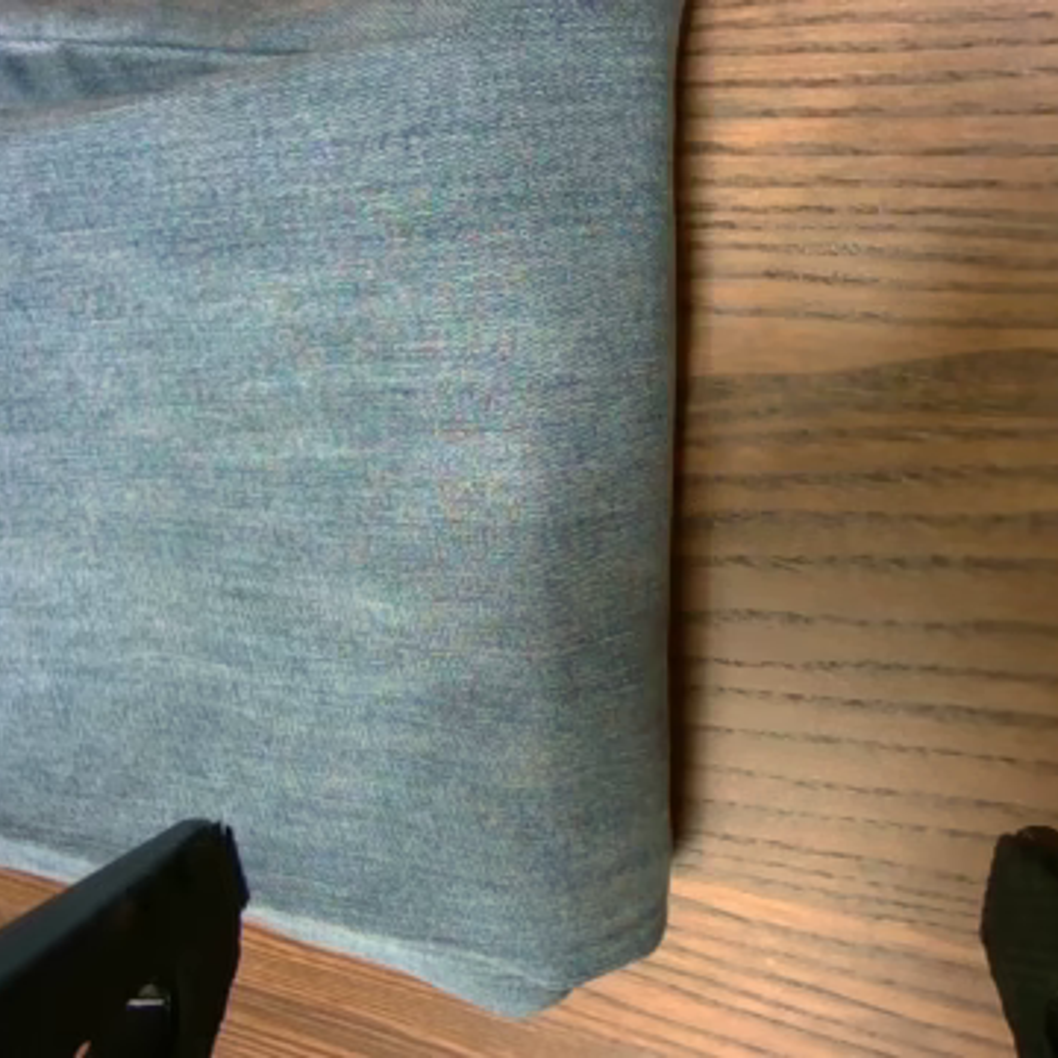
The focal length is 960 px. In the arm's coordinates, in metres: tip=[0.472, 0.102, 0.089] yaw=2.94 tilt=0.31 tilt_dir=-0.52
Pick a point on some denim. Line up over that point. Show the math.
Denim: at (180, 280)
Where the gripper would land: (760, 556)
Offset right in the image ≈ -0.111 m
Offset up in the image ≈ 0.049 m
Image right, in the arm's axes = (cos(yaw), sin(yaw)) = (cos(2.94), sin(2.94)) = (-0.980, 0.200)
Image up, in the arm's axes = (-sin(yaw), cos(yaw)) = (-0.200, -0.980)
Move = offset right × image right + offset up × image up = -0.111 × (-0.980, 0.200) + 0.049 × (-0.200, -0.980) = (0.099, -0.070) m
Goal = tip + move = (0.472, 0.102) + (0.099, -0.070) = (0.571, 0.032) m
Length of the move = √(0.099² + (-0.070)²) = 0.121 m
Already lined up (within 0.02 m)? 0.121 ≥ 0.02, so no
